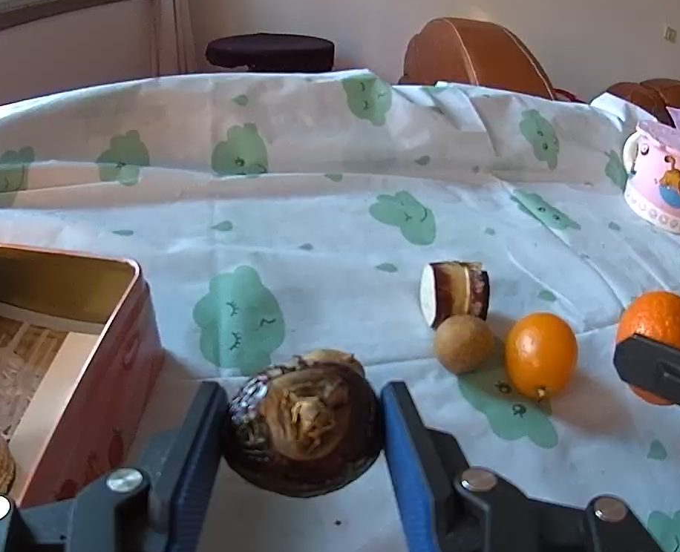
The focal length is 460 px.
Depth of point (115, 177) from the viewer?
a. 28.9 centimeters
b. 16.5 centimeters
a

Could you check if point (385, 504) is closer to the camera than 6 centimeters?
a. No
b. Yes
a

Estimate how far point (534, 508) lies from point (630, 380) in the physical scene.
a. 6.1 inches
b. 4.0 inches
b

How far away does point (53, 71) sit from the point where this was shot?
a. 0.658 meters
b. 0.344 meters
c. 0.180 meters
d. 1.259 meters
d

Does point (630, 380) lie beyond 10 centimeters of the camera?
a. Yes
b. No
a

